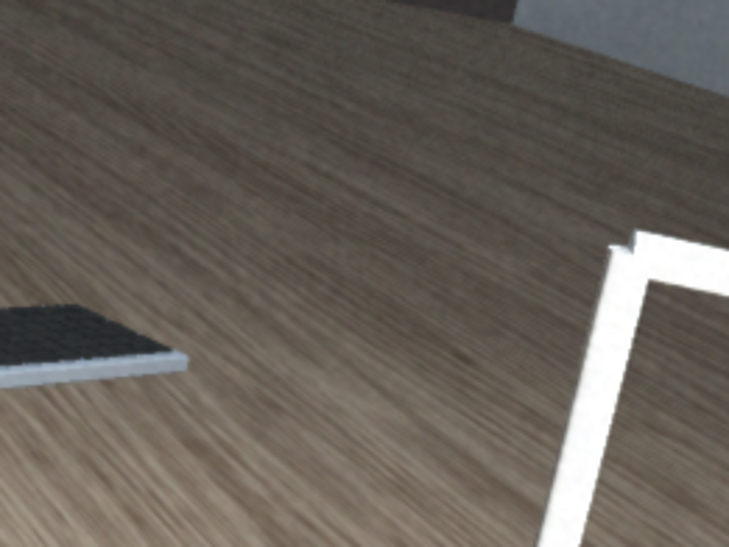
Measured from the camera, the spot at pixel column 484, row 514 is 1.31 m away.
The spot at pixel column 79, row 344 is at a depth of 1.42 m.
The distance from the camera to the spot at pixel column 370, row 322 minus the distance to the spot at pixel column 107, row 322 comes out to 0.27 m.
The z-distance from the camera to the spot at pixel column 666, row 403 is 1.73 m.
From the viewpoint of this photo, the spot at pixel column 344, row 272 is 1.96 m away.
